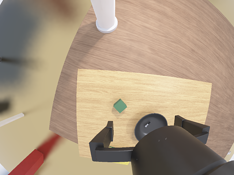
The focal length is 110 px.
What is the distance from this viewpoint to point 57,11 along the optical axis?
1109 mm

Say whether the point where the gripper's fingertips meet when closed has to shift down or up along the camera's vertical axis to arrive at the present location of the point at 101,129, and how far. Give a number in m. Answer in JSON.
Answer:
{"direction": "down", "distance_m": 0.124}

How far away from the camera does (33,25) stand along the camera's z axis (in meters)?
1.116

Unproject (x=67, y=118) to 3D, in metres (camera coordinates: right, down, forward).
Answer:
(-0.224, 0.137, 0.424)

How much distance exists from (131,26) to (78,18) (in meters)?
1.139

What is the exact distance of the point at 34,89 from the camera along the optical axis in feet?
3.950

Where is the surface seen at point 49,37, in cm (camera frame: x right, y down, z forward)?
(-94.9, -70.9, 114.5)

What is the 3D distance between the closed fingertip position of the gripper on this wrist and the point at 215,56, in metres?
0.634

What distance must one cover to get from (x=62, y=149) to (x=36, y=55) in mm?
1477

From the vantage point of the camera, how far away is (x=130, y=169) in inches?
52.06

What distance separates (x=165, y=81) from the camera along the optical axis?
1.351 ft

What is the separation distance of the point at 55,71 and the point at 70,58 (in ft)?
3.261

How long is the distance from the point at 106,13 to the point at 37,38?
1.535m

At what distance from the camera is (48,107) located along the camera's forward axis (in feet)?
4.027

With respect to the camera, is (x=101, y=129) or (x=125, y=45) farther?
(x=101, y=129)

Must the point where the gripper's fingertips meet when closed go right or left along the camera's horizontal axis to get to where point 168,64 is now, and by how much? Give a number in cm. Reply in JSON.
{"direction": "right", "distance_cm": 17.7}

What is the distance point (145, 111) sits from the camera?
0.422 meters

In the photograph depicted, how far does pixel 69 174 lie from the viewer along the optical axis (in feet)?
4.396

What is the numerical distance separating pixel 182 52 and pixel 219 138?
2.361 feet

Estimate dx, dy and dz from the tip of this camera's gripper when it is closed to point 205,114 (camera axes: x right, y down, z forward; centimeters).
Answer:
(45.5, 9.2, 28.3)

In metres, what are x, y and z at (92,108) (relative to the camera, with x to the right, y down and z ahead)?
(-0.101, 0.086, 0.419)

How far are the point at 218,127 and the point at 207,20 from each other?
707 mm

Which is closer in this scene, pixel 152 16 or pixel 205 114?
pixel 152 16

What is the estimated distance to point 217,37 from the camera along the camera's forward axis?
1.289 ft
